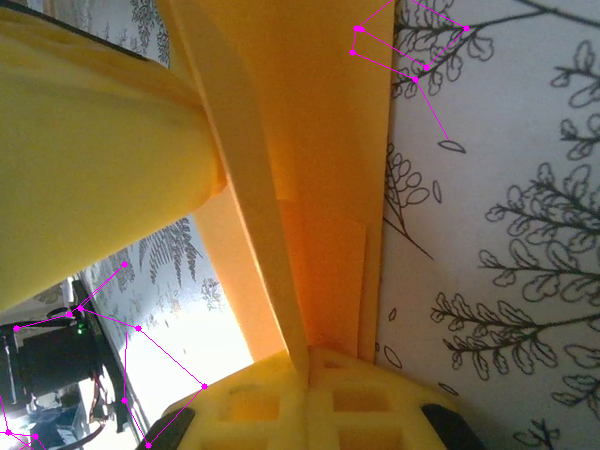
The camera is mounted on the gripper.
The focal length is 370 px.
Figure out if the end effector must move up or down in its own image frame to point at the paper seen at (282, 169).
Up.
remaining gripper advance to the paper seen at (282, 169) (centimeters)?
1.7 centimeters.
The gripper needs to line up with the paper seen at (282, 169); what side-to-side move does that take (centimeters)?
Left: 0.6 centimeters.
